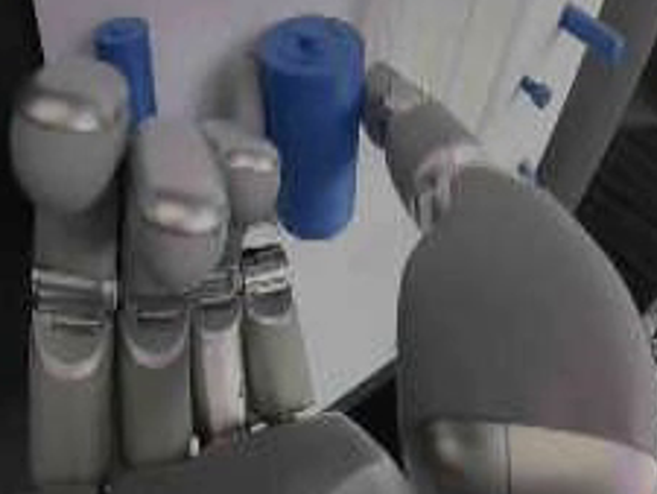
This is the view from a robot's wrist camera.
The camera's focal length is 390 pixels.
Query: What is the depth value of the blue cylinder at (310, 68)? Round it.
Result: 0.11 m
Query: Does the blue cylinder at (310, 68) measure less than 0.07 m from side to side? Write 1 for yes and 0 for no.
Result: 1
